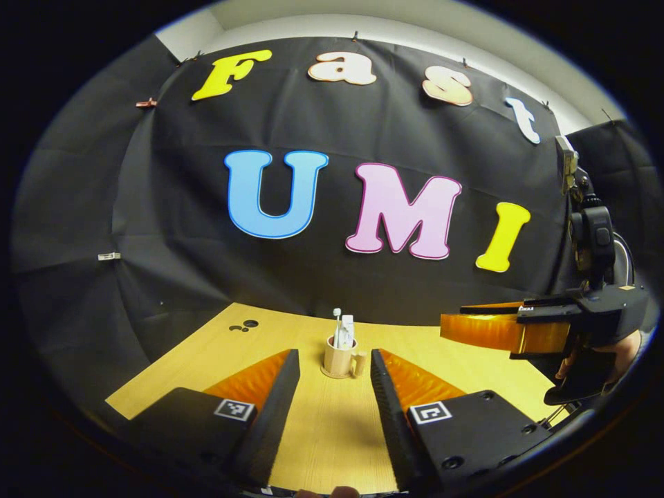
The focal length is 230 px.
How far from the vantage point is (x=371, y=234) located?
669mm

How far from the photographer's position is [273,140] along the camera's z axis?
23.79 inches

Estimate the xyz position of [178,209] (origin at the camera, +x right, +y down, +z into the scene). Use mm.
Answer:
(-554, -166, 651)

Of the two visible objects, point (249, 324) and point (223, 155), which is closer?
point (223, 155)

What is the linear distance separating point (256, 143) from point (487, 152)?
0.80 meters

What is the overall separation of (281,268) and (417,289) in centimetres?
48.0

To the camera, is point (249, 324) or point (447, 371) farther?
point (249, 324)

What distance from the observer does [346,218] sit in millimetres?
660

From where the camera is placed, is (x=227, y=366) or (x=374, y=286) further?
(x=374, y=286)

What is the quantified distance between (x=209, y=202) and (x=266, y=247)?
26.8 cm

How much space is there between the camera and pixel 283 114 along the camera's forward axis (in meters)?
0.58

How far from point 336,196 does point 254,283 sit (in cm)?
45.6

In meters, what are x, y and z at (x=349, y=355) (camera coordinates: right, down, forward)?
(0.042, 0.296, 0.486)

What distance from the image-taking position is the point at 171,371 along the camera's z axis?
1.165 feet

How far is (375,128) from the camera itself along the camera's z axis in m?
0.59

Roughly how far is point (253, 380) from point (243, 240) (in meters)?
0.65

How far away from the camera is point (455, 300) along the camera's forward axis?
0.74m

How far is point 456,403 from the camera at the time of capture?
60mm

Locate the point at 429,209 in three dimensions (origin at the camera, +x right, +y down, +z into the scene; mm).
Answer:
(310, -146, 650)

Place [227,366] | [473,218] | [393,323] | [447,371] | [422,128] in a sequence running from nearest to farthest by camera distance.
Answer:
[227,366] < [447,371] < [422,128] < [473,218] < [393,323]

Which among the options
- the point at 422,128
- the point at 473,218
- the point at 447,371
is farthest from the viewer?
the point at 473,218

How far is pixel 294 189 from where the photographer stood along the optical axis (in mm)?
637

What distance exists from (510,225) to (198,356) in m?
1.15
